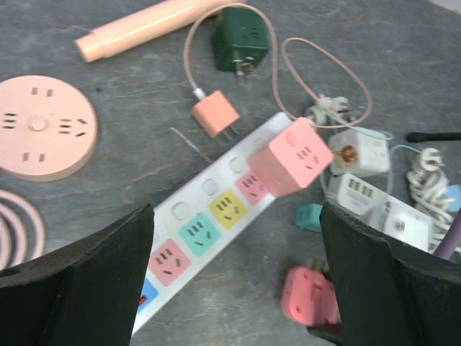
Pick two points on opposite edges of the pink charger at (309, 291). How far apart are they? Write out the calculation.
True size ~ 5.8 cm
Edges: (309, 268), (309, 325)
Size in pixels = 325 - 268 = 57 px
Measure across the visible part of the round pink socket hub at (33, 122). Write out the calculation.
True size ~ 10.2 cm
Edges: (33, 76), (33, 181)
Size in pixels = 181 - 76 = 105 px
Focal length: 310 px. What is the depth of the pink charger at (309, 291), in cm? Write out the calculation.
Distance from the camera = focal length * true size / size in pixels = 310 * 5.8 / 57 = 31.5 cm
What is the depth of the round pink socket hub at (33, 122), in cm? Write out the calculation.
Distance from the camera = focal length * true size / size in pixels = 310 * 10.2 / 105 = 30.1 cm
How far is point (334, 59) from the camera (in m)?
0.502
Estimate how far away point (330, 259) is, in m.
0.133
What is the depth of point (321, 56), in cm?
49.5
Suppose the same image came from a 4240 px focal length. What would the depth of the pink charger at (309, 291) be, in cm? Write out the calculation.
Distance from the camera = focal length * true size / size in pixels = 4240 * 5.8 / 57 = 431.4 cm
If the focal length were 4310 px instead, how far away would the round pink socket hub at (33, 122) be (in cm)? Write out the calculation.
Distance from the camera = focal length * true size / size in pixels = 4310 * 10.2 / 105 = 418.7 cm
